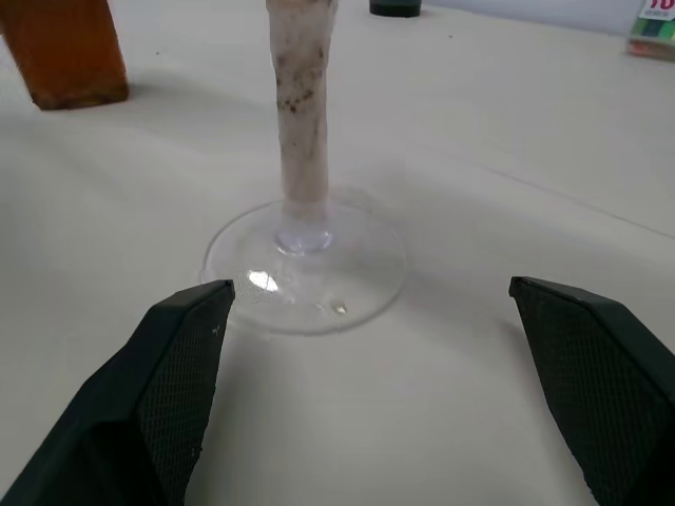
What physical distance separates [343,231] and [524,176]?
107 mm

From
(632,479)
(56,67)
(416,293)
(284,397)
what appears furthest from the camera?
(56,67)

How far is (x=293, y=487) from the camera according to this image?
0.092 meters

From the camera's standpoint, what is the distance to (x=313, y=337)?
0.128 m

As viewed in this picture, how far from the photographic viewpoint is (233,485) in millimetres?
91

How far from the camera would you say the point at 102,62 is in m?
0.262

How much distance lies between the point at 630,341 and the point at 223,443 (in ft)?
0.284

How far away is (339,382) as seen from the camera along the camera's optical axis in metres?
0.116

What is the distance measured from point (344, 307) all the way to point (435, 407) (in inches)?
1.71

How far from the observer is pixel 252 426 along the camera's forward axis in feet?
0.339

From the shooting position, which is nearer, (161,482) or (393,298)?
(161,482)

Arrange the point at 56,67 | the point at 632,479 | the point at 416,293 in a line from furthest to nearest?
the point at 56,67 > the point at 416,293 > the point at 632,479

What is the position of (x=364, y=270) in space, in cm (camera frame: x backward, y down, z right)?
(-15.1, 0.6, 1.1)

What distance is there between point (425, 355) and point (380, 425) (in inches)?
1.05

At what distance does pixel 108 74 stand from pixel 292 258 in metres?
0.209

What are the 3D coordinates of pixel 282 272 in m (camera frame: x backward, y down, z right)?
(-0.149, 0.007, -0.018)

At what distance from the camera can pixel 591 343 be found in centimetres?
7.2

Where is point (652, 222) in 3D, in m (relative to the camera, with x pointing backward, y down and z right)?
(-0.182, -0.014, 0.141)

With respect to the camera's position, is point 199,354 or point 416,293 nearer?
point 199,354

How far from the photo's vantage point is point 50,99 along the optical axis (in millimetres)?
264

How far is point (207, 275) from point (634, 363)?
0.124 metres

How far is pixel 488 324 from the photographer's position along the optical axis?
131 mm

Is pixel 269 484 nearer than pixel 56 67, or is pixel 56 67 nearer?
pixel 269 484
